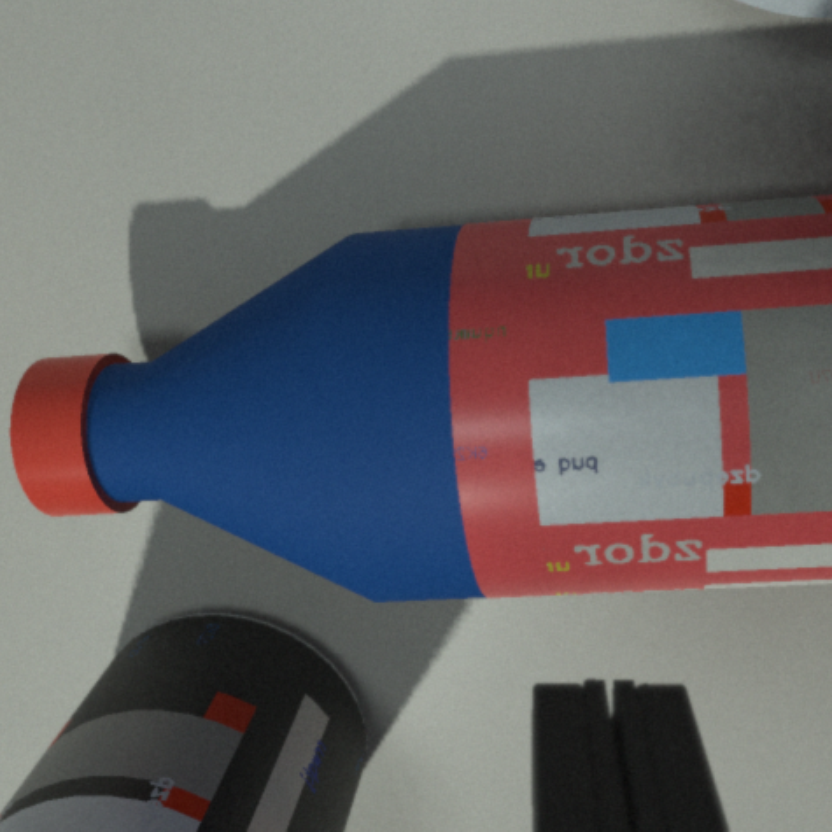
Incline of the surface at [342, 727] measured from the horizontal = 90°
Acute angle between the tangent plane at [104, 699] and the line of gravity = 1°
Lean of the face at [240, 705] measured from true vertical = 0°
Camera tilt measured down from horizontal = 66°
